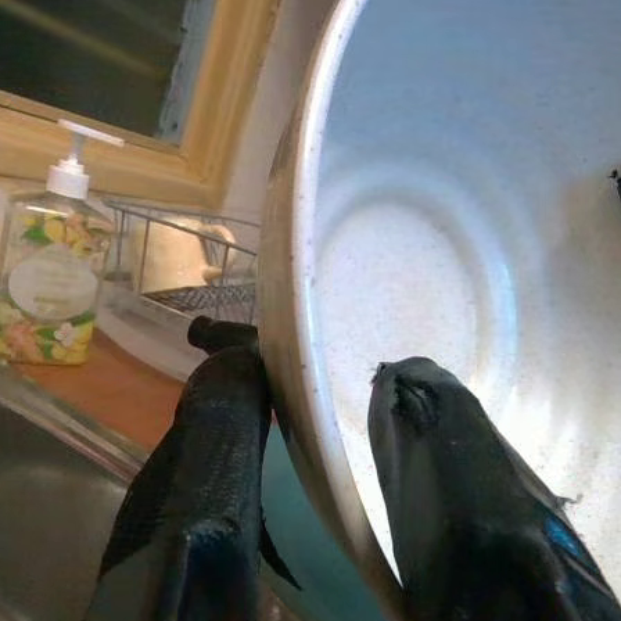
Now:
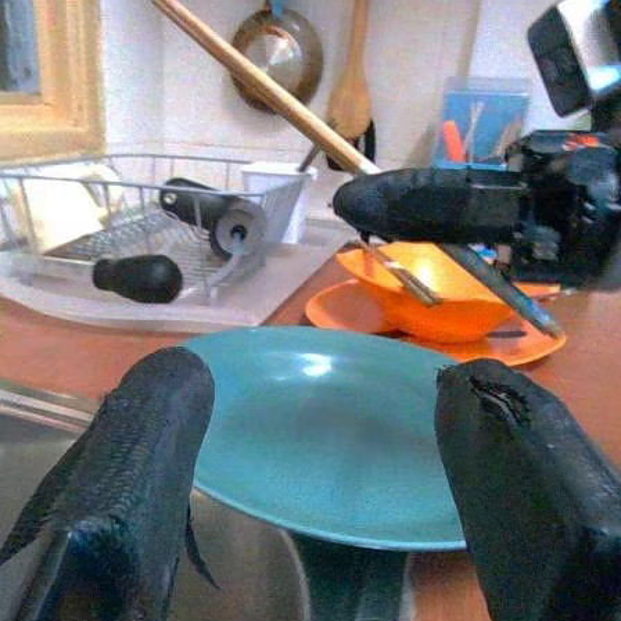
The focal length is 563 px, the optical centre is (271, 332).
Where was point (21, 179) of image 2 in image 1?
[147, 220]
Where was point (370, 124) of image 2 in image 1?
hidden
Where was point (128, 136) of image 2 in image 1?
[245, 204]
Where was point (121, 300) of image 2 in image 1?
hidden
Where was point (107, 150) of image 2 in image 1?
[222, 212]
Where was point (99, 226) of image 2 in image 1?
[202, 282]
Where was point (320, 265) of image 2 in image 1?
hidden
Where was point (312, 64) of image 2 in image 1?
hidden
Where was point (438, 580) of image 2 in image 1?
out of view
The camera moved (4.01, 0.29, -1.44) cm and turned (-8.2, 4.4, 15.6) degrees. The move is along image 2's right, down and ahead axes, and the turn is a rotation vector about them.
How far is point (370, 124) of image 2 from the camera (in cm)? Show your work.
Match in image 1: hidden, so can't triangulate
Depth: about 79.5 cm
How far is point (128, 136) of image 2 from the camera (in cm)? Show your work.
Match in image 1: (245, 204)
Lens distortion: small
Without the rotation = (245, 204) rotated by (8.2, -4.4, -15.6) degrees = (153, 134)
Shift in x = 153 - 128 = 25 px
Pixels from centre = 153 - 271 = -118 px
Depth = (focal length * move right - pixels from centre * move ahead) / shift = (563 * 4.01 - (-118) * (-1.44)) / 25 = (2257.63 - 169.92) / 25 = 2087.71 / 25 = 83.5 cm
